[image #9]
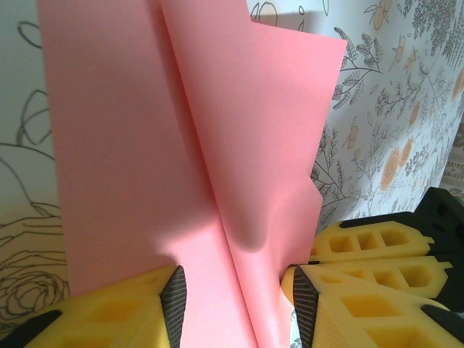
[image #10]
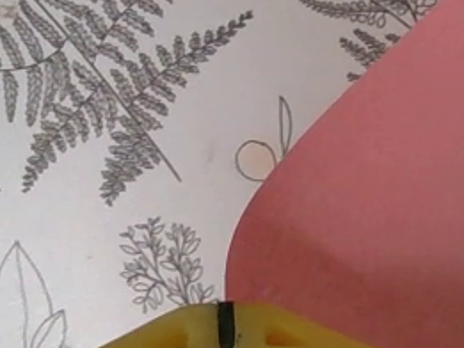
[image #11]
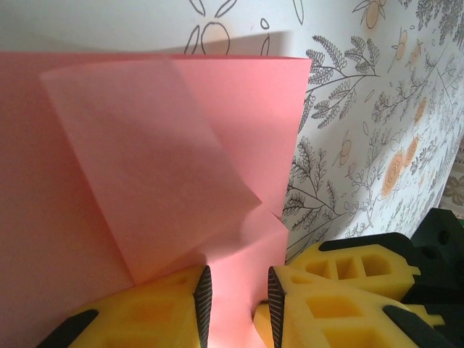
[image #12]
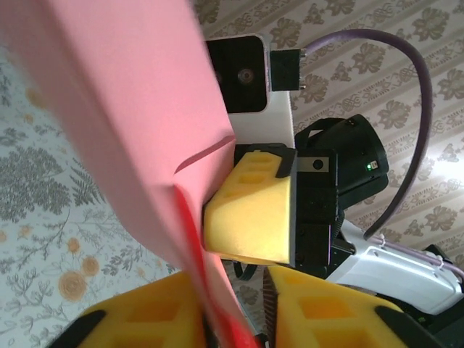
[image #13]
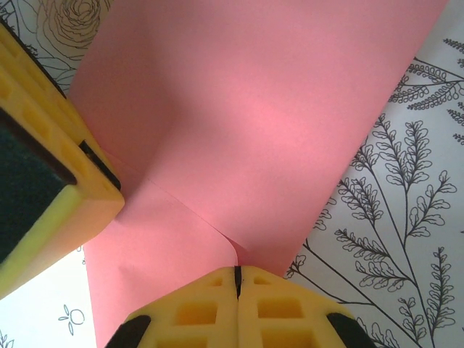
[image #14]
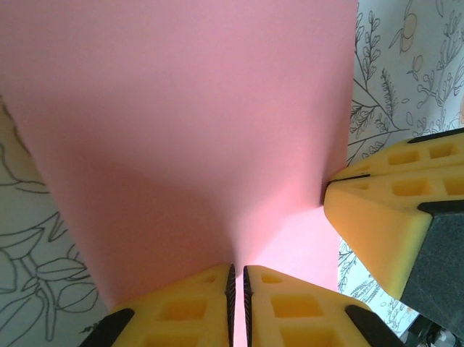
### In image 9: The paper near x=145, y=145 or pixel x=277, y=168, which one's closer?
Of the two, pixel x=277, y=168 and the paper near x=145, y=145, the one nearest the camera is the paper near x=145, y=145.

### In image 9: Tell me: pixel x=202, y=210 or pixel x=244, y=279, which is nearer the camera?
Of pixel x=202, y=210 and pixel x=244, y=279, the shallower in depth is pixel x=202, y=210.

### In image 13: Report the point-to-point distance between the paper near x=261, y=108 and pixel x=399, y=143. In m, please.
Measured in 3D, the distance from the paper near x=261, y=108 to pixel x=399, y=143 is 0.045 m.

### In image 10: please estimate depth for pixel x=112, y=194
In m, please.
From the look of it, pixel x=112, y=194 is 0.147 m from the camera.

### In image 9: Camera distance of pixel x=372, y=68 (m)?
Pixel x=372, y=68 has a depth from the camera of 0.157 m.

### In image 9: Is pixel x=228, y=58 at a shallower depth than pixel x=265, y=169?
yes

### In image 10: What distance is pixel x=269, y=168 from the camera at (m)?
The photo places pixel x=269, y=168 at a depth of 0.140 m.

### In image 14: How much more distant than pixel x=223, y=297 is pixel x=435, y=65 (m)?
Pixel x=435, y=65 is more remote from the camera than pixel x=223, y=297 by 0.064 m.

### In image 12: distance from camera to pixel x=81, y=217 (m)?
Seen from the camera, pixel x=81, y=217 lies at a depth of 0.430 m.

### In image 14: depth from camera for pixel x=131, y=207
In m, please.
The camera is separated from pixel x=131, y=207 by 0.065 m.

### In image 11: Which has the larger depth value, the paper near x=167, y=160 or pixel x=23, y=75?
Between the paper near x=167, y=160 and pixel x=23, y=75, the greater distance from the camera belongs to the paper near x=167, y=160.

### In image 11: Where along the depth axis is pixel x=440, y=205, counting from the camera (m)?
The distance between the lens and pixel x=440, y=205 is 0.585 m.

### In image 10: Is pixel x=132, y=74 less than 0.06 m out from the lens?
no

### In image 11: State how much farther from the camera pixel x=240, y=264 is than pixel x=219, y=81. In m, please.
Along the optical axis, pixel x=240, y=264 is offset behind pixel x=219, y=81 by 0.033 m.

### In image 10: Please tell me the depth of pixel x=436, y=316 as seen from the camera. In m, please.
The depth of pixel x=436, y=316 is 0.119 m.

